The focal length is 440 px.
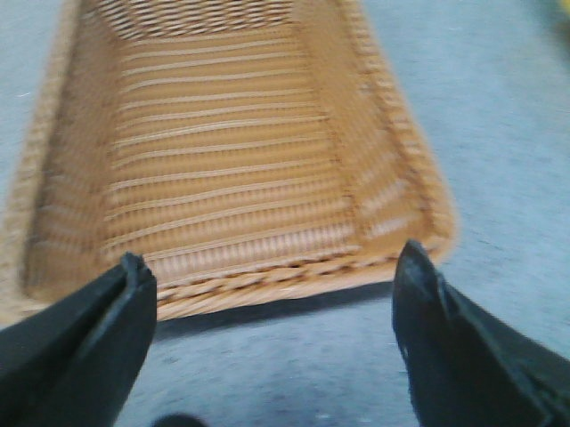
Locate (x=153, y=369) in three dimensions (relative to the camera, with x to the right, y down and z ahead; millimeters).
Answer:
(-76, 101, 251)

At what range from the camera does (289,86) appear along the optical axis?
1.257 feet

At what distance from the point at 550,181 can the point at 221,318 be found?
0.889 feet

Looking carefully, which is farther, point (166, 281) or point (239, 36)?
point (239, 36)

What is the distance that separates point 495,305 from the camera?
280 mm

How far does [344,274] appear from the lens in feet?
0.721

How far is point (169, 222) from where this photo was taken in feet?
0.965

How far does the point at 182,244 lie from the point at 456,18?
0.393 meters

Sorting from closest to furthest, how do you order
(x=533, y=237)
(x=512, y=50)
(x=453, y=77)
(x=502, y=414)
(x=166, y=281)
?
(x=502, y=414), (x=166, y=281), (x=533, y=237), (x=453, y=77), (x=512, y=50)

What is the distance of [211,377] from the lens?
0.818 feet

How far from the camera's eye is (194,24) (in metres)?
0.424

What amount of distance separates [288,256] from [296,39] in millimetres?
236

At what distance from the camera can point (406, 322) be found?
10.3 cm

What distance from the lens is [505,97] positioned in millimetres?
403

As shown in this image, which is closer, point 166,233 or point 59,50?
point 166,233

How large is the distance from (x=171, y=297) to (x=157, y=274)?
0.069 m

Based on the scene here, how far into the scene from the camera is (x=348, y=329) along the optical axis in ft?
0.878

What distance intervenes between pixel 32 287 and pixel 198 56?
0.854 feet

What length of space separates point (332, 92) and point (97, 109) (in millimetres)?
184

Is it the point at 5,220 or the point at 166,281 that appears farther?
the point at 166,281

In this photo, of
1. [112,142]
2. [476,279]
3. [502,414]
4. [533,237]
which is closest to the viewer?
[502,414]

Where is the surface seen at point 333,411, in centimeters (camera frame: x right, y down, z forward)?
(2.6, 11.9, 24.0)

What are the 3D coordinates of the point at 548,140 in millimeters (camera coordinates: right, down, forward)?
(221, -45, 371)
